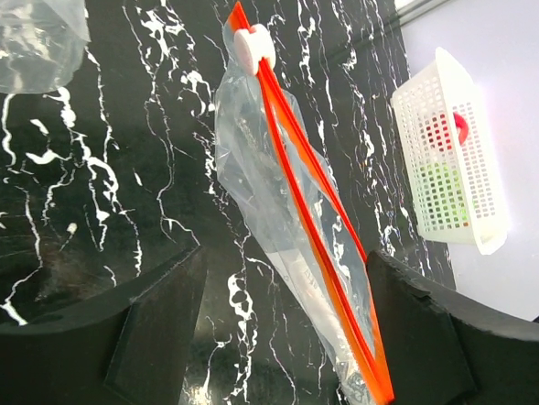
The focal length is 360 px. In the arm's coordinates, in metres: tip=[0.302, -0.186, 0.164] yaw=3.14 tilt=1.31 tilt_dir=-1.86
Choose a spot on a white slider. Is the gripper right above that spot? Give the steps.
White slider: at (253, 44)
Where the gripper would land: (125, 287)
Offset right in the image ≈ -0.041 m (as if seen from straight overhead; perspective puts the point's pixel right of the landing spot)
Offset up in the image ≈ 0.070 m
Image right, in the arm's axes = (cos(yaw), sin(yaw)) = (cos(3.14), sin(3.14)) = (-1.000, 0.002)
Image up, in the arm's axes = (-sin(yaw), cos(yaw)) = (-0.002, -1.000)
Move = offset right × image right + offset up × image up = -0.041 × (-1.000, 0.002) + 0.070 × (-0.002, -1.000) = (0.041, -0.070) m
New position = tip + move = (0.302, -0.186) + (0.041, -0.070) = (0.343, -0.256) m
Length of the move = √(0.041² + (-0.070)²) = 0.081 m
Lined up (within 0.02 m)? 0.081 ≥ 0.02, so no
